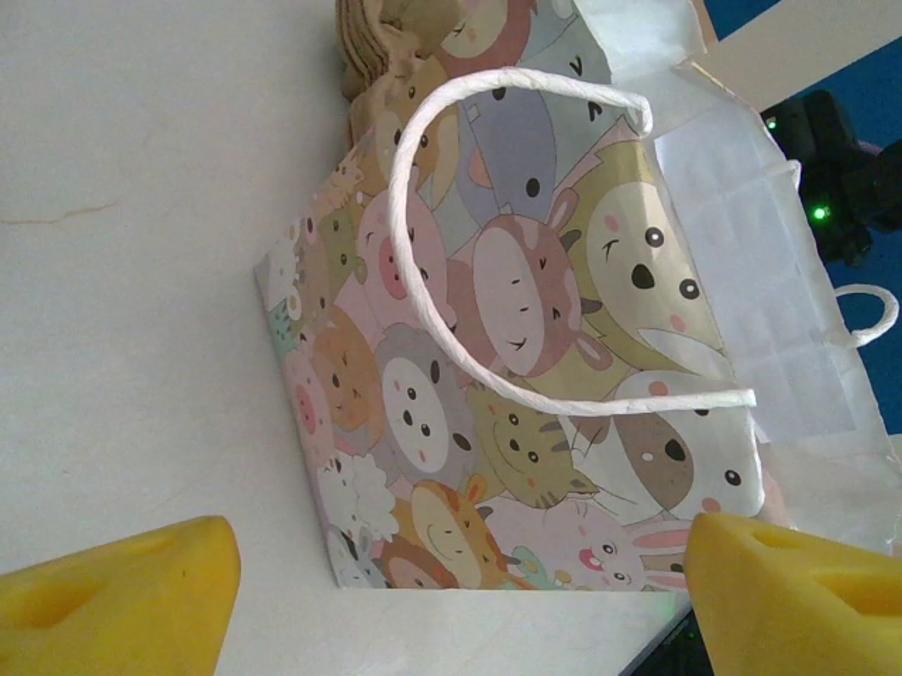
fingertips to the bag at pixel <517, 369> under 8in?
yes

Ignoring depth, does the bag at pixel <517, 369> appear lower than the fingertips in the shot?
no

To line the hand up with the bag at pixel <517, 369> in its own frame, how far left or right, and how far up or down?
right: 0.8in, down: 0.8in

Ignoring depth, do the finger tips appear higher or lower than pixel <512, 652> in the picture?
higher

